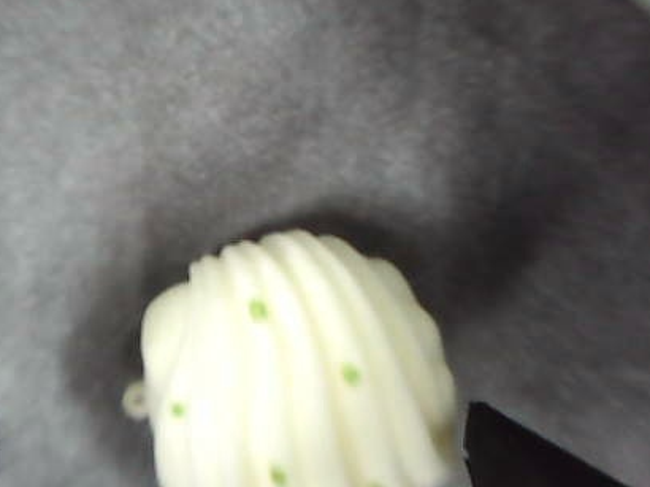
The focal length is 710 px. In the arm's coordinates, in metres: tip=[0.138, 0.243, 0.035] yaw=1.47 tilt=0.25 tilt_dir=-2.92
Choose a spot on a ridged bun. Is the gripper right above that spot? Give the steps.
Ridged bun: pixel (297, 395)
Spot straight below the gripper: (235, 429)
Gap right in the picture ~ 0.010 m
Gap up in the picture ~ 0.012 m
Picture right, in the arm's axes = (cos(yaw), sin(yaw)) = (cos(1.47), sin(1.47)) = (0.101, 0.995)
Picture up, in the arm's axes = (-sin(yaw), cos(yaw)) = (-0.995, 0.101)
Move = gap right * picture right + gap up * picture up = 0.010 * (0.101, 0.995) + 0.012 * (-0.995, 0.101) = (-0.011, 0.011) m
New position = tip + move = (0.138, 0.243) + (-0.011, 0.011) = (0.127, 0.254) m
Length of the move = sqrt((-0.011)**2 + 0.011**2) = 0.016 m
Lined up (within 0.02 m)? 0.016 < 0.02, so yes
